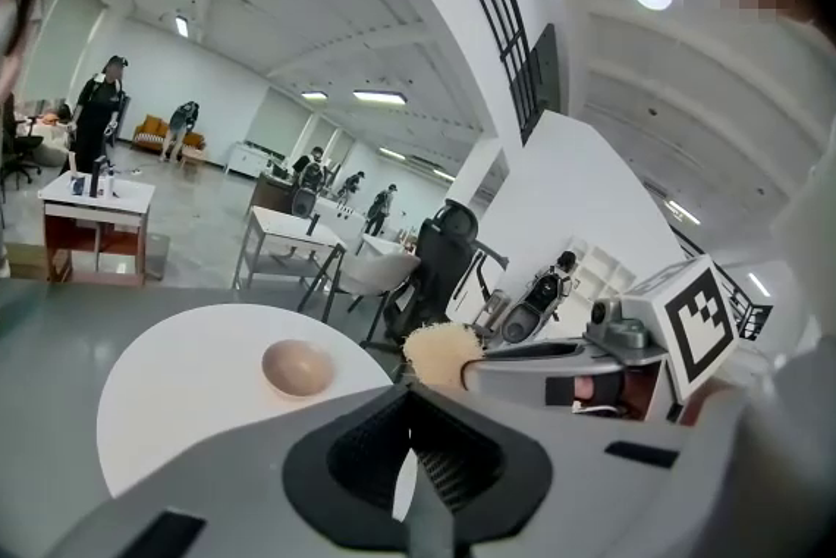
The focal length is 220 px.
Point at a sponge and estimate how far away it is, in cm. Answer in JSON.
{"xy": [443, 354], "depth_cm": 15.3}
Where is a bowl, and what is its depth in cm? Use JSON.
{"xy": [297, 366], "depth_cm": 35.0}
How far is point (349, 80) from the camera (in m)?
3.13
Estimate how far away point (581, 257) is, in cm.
243.1
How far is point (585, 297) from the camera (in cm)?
238.2
